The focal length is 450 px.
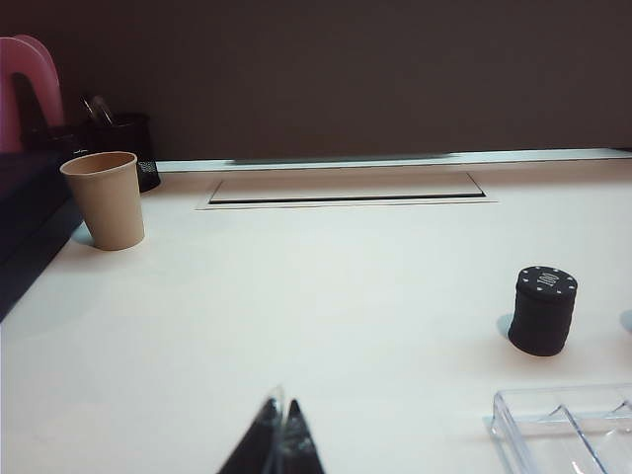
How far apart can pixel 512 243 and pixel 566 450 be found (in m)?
0.257

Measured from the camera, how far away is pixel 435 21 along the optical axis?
0.605 meters

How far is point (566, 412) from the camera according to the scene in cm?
28.1

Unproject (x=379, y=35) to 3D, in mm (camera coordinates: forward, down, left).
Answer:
(614, -277, -75)

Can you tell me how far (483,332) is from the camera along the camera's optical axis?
0.354 metres

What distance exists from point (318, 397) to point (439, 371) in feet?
0.290

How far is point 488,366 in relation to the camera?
12.64 inches

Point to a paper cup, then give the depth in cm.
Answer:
(105,197), 46.3 cm

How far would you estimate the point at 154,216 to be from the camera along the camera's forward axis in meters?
0.571

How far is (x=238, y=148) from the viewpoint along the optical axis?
695mm

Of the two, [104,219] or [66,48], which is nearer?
[104,219]

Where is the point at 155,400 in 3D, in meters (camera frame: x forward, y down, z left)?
(0.303, 0.109, 0.114)

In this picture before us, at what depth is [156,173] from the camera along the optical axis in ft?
2.196

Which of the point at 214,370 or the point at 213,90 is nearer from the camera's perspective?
the point at 214,370

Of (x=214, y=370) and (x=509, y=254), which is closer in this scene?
(x=214, y=370)

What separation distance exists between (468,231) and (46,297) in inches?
17.03

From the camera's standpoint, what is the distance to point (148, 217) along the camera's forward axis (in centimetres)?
56.8

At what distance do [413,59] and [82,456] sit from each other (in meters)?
0.588
